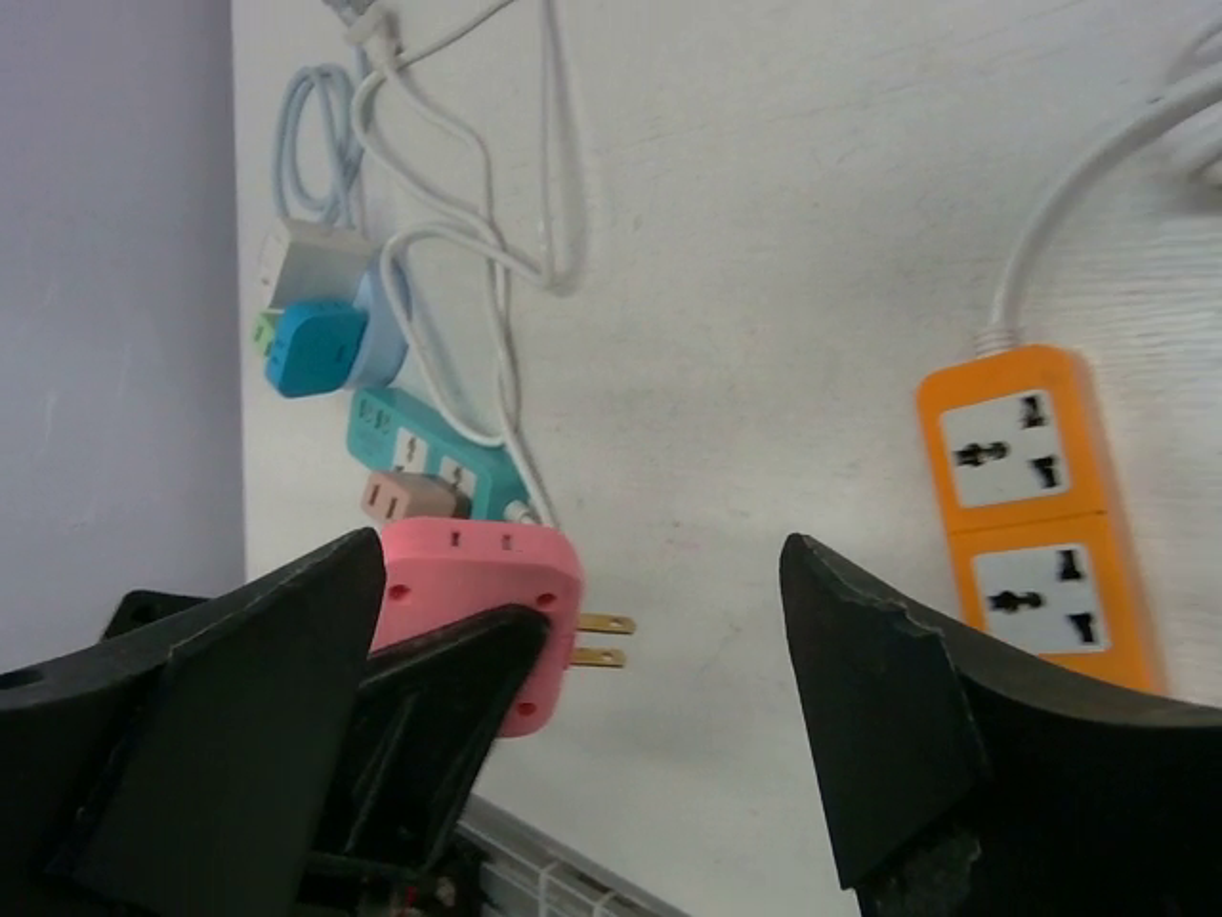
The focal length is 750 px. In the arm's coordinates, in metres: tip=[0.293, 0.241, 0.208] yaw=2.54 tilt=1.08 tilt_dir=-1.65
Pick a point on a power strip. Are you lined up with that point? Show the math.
Power strip: pixel (1037, 533)
Where the gripper would land if lowered straight down: (932, 508)
Error right in the picture ~ 0.044 m
Error up in the picture ~ -0.005 m
Picture right, in the arm's axes = (cos(yaw), sin(yaw)) = (cos(2.54), sin(2.54)) = (-0.824, 0.566)
Picture up, in the arm's axes = (-sin(yaw), cos(yaw)) = (-0.566, -0.824)
Move = error right * picture right + error up * picture up = 0.044 * (-0.824, 0.566) + (-0.005) * (-0.566, -0.824) = (-0.033, 0.029) m
New position = tip + move = (0.293, 0.241) + (-0.033, 0.029) = (0.260, 0.270) m
Length of the move = sqrt((-0.033)**2 + 0.029**2) = 0.044 m
Lined up (within 0.02 m)? 0.044 >= 0.02, so no
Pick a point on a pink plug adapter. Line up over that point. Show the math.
Pink plug adapter: pixel (451, 568)
Where the gripper would land if lowered straight down: (932, 508)
Error right in the picture ~ -0.044 m
Error up in the picture ~ -0.008 m
Picture right, in the arm's axes = (cos(yaw), sin(yaw)) = (cos(2.54), sin(2.54)) = (-0.824, 0.566)
Picture up, in the arm's axes = (-sin(yaw), cos(yaw)) = (-0.566, -0.824)
Move = error right * picture right + error up * picture up = -0.044 * (-0.824, 0.566) + (-0.008) * (-0.566, -0.824) = (0.041, -0.018) m
New position = tip + move = (0.293, 0.241) + (0.041, -0.018) = (0.334, 0.223) m
Length of the move = sqrt(0.041**2 + (-0.018)**2) = 0.045 m
Already lined up (within 0.02 m)? 0.045 >= 0.02, so no
